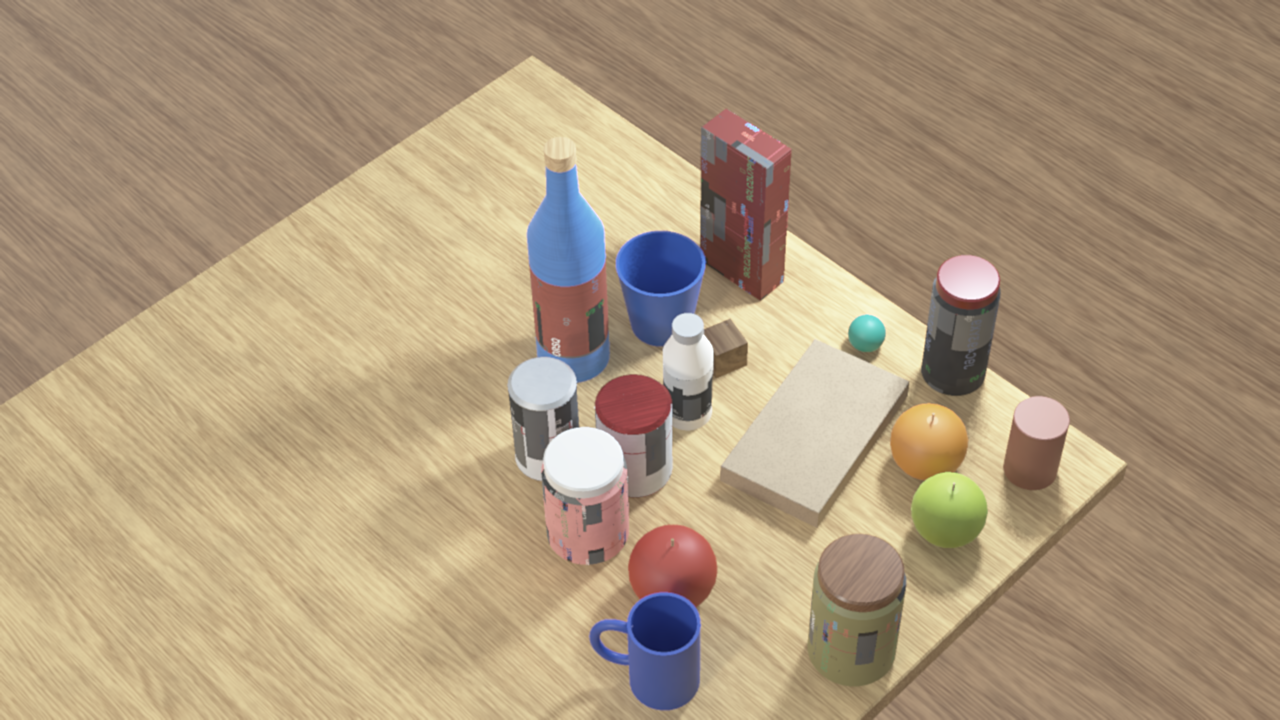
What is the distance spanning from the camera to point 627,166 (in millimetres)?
2255

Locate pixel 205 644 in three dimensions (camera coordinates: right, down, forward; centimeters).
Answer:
(-40.8, 26.7, 186.0)

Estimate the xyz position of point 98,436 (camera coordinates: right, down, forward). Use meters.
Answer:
(-0.552, 0.078, 2.020)

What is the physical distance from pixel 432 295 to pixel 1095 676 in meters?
1.200

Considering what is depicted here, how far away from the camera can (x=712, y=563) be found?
184.0 centimetres

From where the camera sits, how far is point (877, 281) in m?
3.272

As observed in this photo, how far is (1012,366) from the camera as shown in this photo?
315.1cm

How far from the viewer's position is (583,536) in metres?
1.866

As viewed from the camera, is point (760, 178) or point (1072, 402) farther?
point (1072, 402)

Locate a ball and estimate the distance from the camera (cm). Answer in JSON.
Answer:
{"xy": [867, 333], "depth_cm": 204.4}

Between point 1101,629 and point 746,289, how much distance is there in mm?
1009

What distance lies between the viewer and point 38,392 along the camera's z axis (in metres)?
2.058

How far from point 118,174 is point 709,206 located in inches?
67.09

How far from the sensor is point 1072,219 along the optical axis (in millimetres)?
3354

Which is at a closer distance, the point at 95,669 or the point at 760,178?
the point at 95,669

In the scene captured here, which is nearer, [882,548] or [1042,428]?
[882,548]

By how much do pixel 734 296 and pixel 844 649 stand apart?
0.492 metres

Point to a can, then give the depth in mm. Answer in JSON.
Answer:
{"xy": [638, 429], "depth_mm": 1876}

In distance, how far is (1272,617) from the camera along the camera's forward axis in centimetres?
284.6
